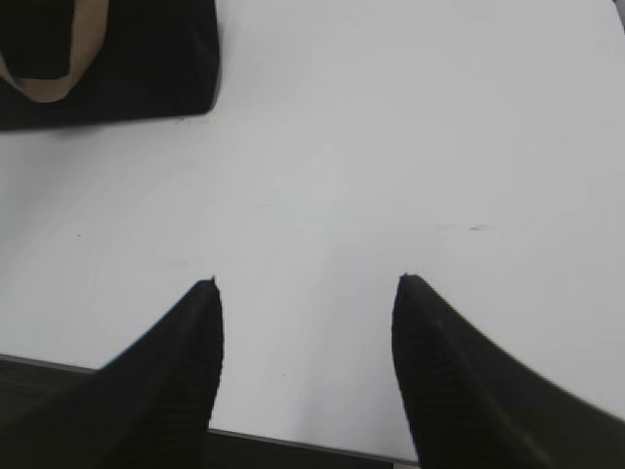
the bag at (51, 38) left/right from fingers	Left 206mm.
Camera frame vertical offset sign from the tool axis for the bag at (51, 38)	Up.
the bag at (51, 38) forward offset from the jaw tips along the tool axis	328mm.
